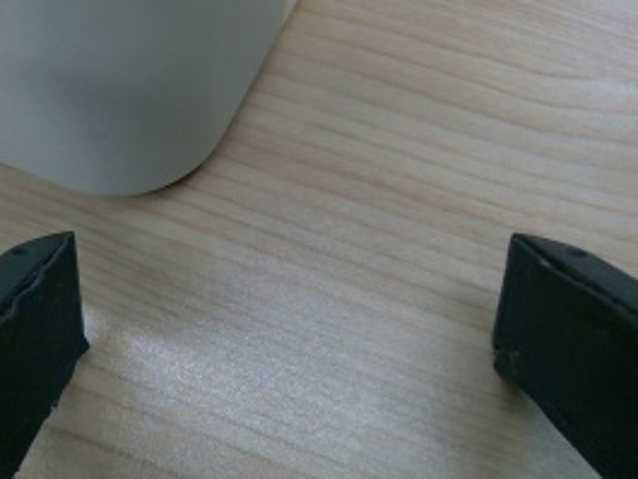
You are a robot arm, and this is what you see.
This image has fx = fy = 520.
Straight-line distance, the surface at column 434, row 352 to the surface at column 191, row 58: 72 millimeters.
From where the picture was taken, the surface at column 191, row 58 is about 87 millimeters away.
The surface at column 340, row 1 is at a depth of 148 millimeters.
Between the surface at column 54, row 395 and the surface at column 434, row 352, the greater distance from the camera belongs to the surface at column 434, row 352.
The real-world distance between the surface at column 340, row 1 and the surface at column 58, row 184 is approximately 92 millimeters.
The estimated distance from the surface at column 54, row 395 to the surface at column 473, row 184 is 97 millimeters.
As far as I can tell, the surface at column 444, row 208 is 121 millimeters from the camera.
The distance from the camera to the surface at column 473, row 184 is 125 millimeters.
